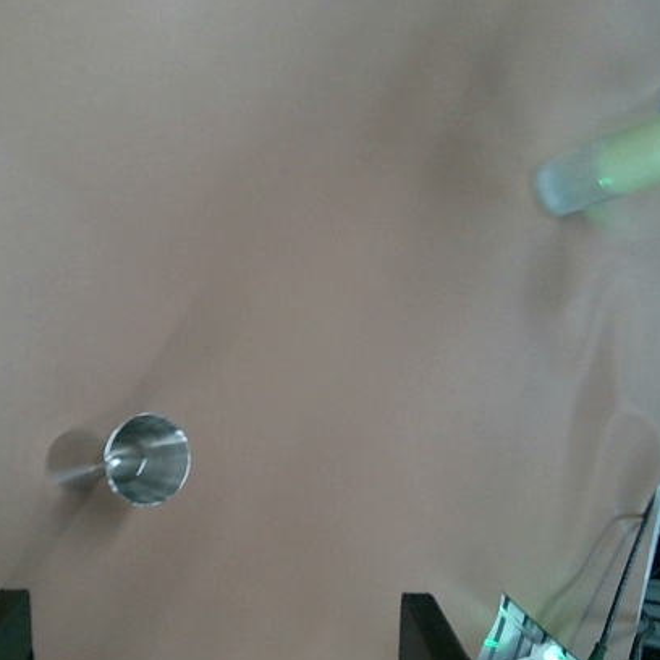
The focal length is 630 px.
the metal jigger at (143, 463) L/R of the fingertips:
left
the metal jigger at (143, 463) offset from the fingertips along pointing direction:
17.4 centimeters
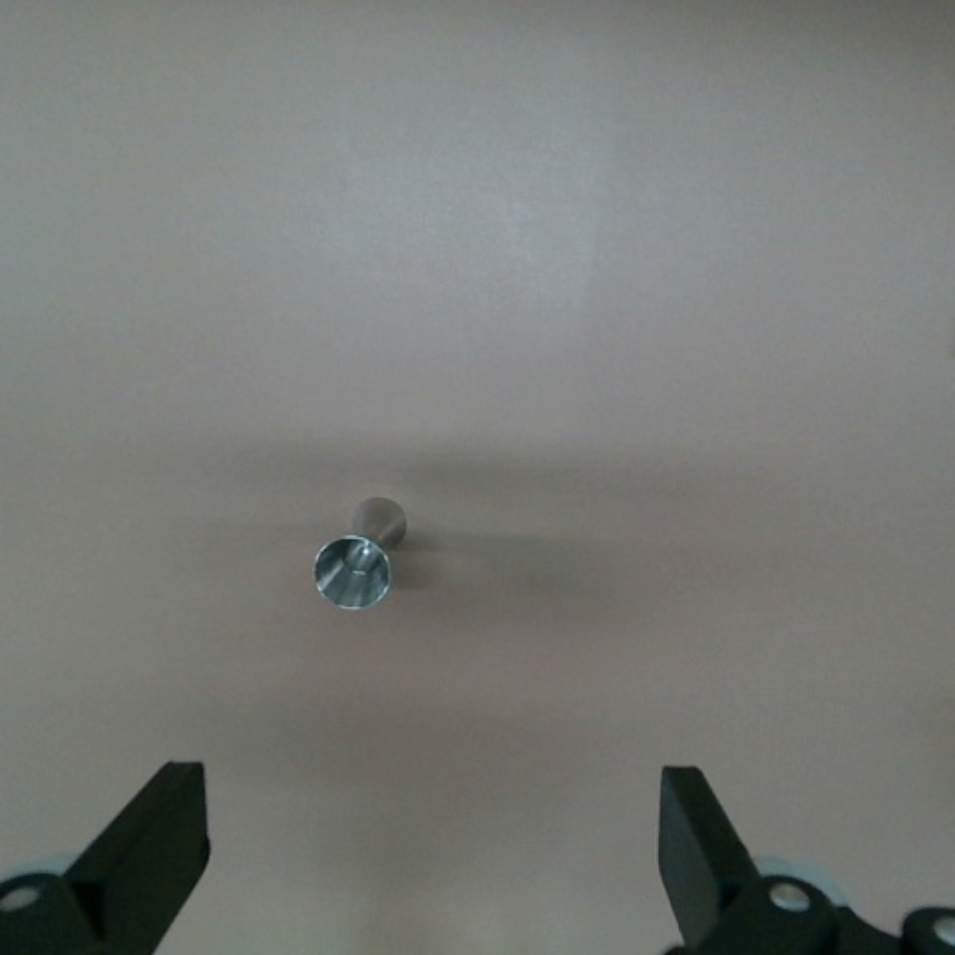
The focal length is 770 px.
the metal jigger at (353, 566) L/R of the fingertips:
left
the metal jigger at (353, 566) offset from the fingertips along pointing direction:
31.9 centimeters
